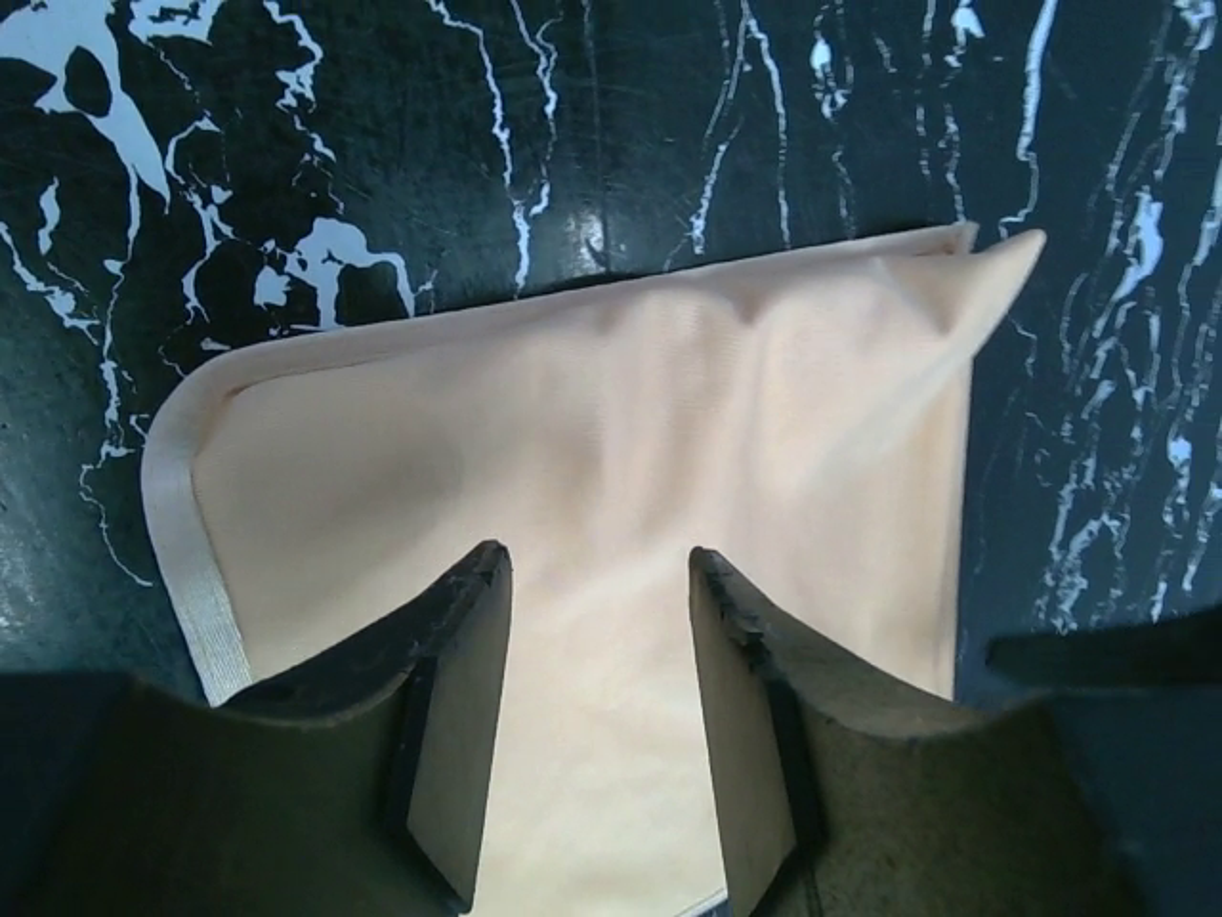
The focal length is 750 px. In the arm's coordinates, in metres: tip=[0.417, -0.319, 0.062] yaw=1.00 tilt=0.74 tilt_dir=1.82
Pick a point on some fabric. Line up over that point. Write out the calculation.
Fabric: pixel (760, 409)
Spot straight below the gripper: (509, 487)
Offset right in the picture ≈ 0.077 m
Offset up in the picture ≈ 0.010 m
Picture right, in the arm's axes = (cos(yaw), sin(yaw)) = (cos(1.00), sin(1.00)) = (0.540, 0.841)
Picture up, in the arm's axes = (-sin(yaw), cos(yaw)) = (-0.841, 0.540)
Move = offset right × picture right + offset up × picture up = 0.077 × (0.540, 0.841) + 0.010 × (-0.841, 0.540) = (0.033, 0.070) m
Goal = tip + move = (0.417, -0.319) + (0.033, 0.070) = (0.450, -0.249) m
Distance to move = √(0.033² + 0.070²) = 0.077 m
Lined up before moving (within 0.02 m)? 0.077 ≥ 0.02, so no
